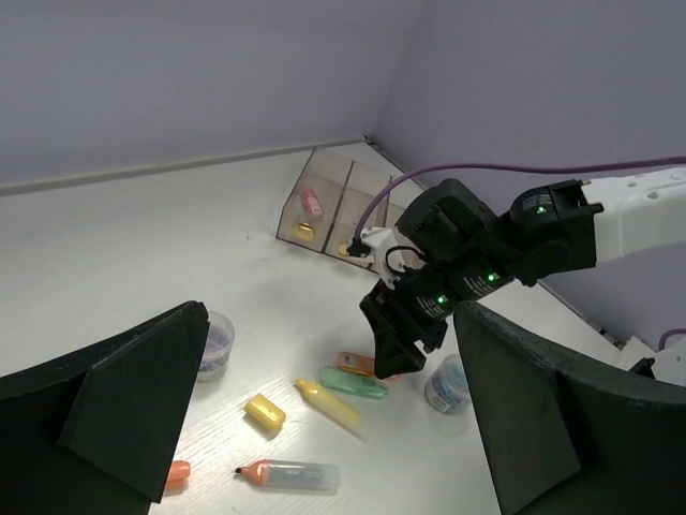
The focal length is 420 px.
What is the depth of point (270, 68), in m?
0.744
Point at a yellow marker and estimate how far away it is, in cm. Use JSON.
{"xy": [315, 394], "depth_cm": 47.5}
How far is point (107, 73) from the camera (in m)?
0.576
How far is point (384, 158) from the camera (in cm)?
102.7
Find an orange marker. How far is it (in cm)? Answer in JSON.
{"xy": [265, 472], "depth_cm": 39.8}
